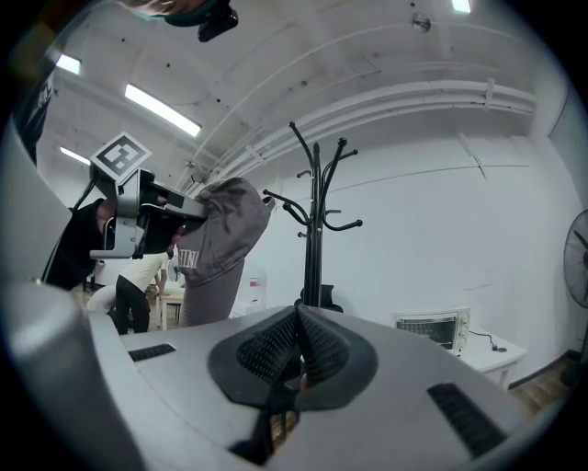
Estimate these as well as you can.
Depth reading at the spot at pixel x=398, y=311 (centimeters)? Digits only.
90
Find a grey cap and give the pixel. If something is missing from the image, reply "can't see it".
x=220, y=242
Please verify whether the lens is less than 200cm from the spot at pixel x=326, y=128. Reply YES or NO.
YES
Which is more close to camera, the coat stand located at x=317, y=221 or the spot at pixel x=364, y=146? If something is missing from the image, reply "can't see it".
coat stand located at x=317, y=221
